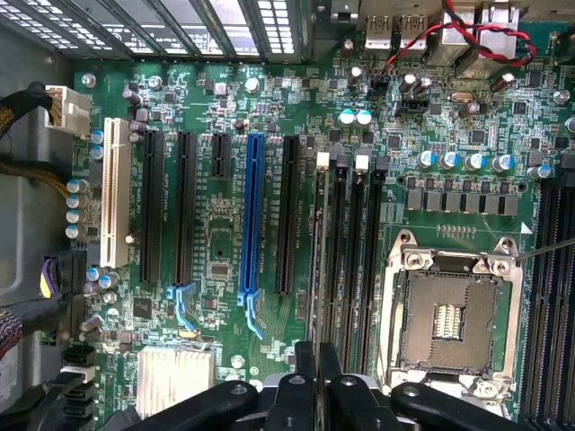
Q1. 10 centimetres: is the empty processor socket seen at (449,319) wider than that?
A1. no

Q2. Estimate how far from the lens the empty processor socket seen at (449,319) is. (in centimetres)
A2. 20.3

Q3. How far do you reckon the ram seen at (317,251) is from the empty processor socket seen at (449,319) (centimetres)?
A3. 8.5

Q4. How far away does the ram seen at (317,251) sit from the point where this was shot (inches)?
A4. 8.1

